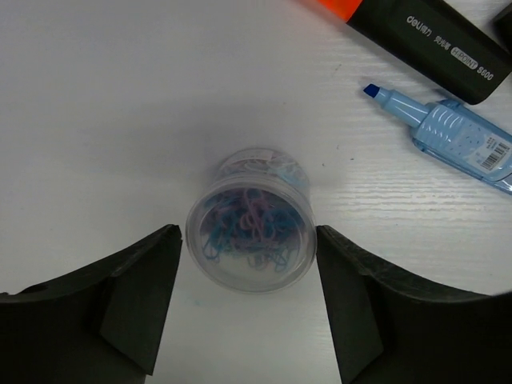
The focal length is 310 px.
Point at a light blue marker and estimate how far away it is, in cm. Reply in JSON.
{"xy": [455, 136], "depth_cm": 14.8}
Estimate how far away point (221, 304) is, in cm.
22.5
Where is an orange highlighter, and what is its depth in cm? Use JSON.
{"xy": [425, 39], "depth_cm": 13.2}
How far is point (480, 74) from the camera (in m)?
0.137
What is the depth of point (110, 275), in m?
0.085
